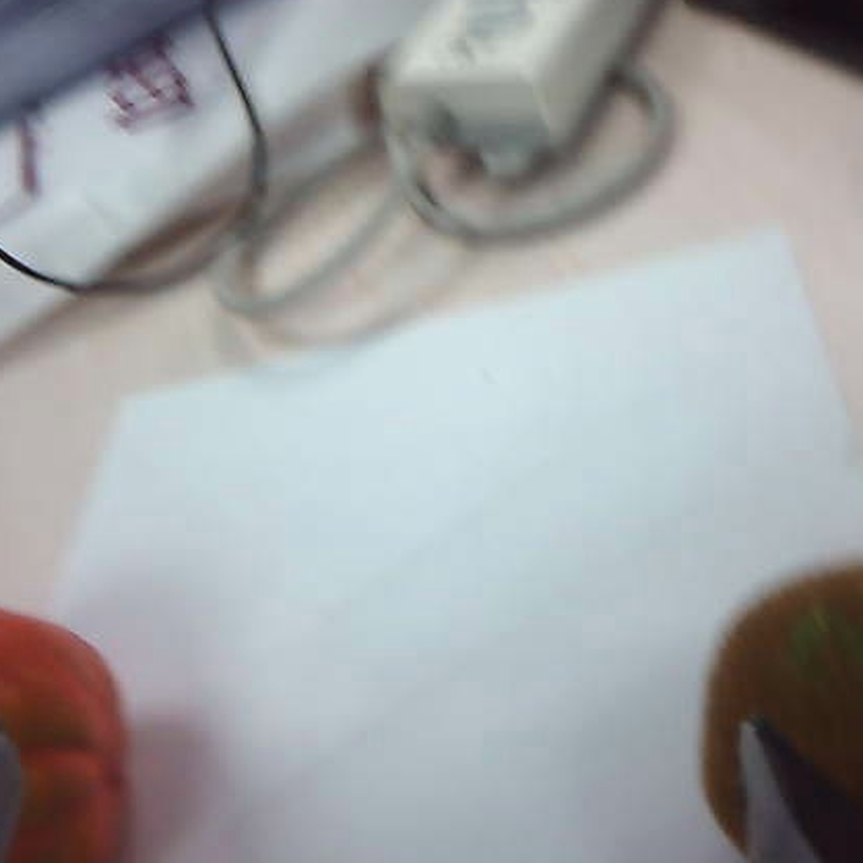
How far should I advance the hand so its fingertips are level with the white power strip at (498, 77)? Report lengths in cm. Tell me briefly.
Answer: About 22.0 centimeters.
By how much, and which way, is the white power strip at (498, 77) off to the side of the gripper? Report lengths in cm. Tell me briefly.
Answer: Just about 1.5 centimeters right.
